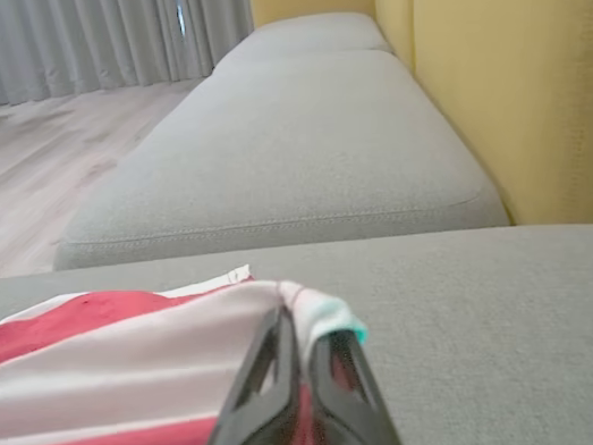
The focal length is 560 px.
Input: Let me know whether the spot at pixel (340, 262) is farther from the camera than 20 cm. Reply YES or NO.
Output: YES
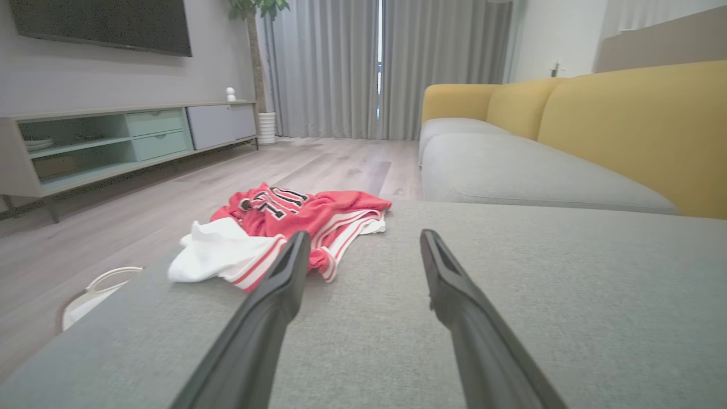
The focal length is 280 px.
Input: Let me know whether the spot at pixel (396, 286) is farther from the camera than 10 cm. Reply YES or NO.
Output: YES
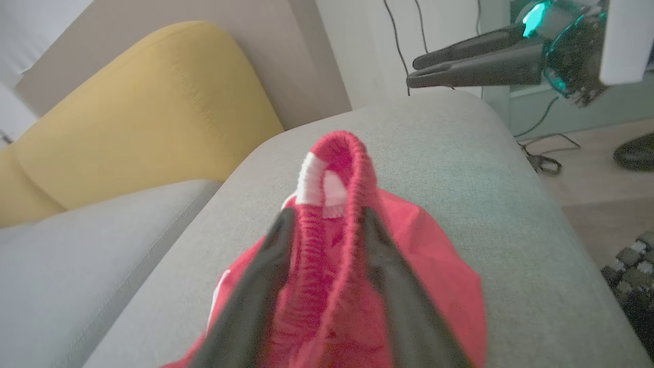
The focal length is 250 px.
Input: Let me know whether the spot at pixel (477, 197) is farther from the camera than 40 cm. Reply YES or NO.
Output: NO
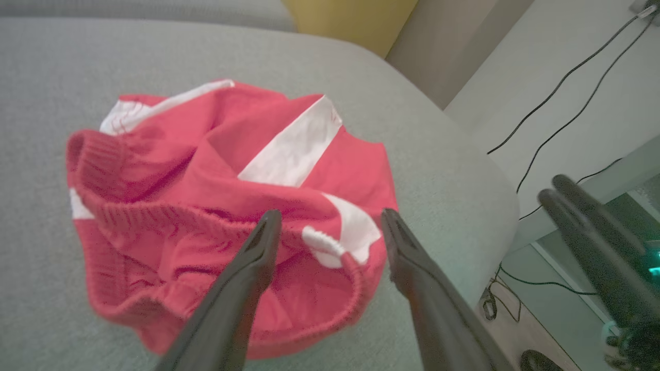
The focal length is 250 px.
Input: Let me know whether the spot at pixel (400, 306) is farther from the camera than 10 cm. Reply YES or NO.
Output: YES
